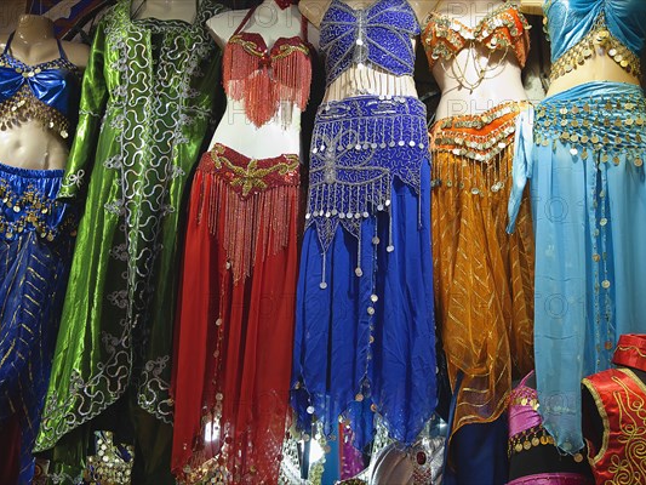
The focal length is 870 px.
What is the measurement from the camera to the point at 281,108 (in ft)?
8.94

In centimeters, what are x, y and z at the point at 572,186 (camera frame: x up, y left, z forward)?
(15, -68, 235)

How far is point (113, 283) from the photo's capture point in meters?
2.62

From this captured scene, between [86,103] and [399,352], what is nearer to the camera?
[399,352]

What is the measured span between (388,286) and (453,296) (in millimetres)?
183

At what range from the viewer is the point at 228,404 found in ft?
8.16

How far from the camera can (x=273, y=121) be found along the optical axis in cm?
271

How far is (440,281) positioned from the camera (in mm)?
2463

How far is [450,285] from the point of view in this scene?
243 centimetres

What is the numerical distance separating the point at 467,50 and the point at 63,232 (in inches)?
55.5

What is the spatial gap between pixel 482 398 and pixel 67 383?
3.90 ft

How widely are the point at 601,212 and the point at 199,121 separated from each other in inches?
50.5

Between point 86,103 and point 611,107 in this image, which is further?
point 86,103

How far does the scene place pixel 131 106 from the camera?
9.11ft

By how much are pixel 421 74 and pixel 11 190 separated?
143 cm

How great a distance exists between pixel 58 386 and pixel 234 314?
21.9 inches

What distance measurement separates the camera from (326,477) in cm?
256

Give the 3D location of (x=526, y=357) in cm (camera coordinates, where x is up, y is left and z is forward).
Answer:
(-32, -56, 239)

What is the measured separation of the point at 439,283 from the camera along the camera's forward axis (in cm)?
246

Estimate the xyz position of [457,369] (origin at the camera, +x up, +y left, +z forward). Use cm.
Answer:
(-35, -37, 237)
